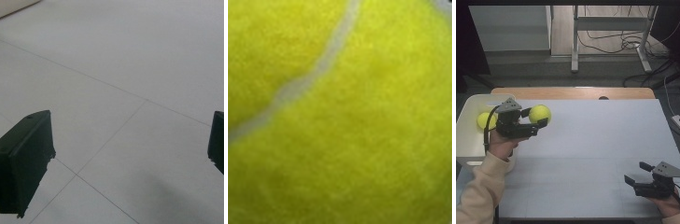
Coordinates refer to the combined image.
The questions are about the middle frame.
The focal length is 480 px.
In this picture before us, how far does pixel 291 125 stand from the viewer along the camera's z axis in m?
0.064

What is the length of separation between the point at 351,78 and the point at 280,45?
0.011m

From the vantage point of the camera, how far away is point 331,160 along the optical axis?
0.211 feet

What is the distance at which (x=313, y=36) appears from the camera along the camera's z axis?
6.6 cm

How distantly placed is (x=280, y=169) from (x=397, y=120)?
1.7 centimetres

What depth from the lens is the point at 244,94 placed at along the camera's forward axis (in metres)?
0.066

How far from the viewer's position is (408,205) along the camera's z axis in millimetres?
70

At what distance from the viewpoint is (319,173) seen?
0.064 meters

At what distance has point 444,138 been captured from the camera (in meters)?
0.072

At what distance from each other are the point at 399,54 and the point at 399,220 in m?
0.024

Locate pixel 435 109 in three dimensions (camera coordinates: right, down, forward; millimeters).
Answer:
(13, 0, 71)

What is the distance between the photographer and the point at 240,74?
0.066 metres

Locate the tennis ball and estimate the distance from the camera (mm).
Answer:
(313, 123), 64 mm

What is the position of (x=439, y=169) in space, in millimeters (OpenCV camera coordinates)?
(14, 9, 72)
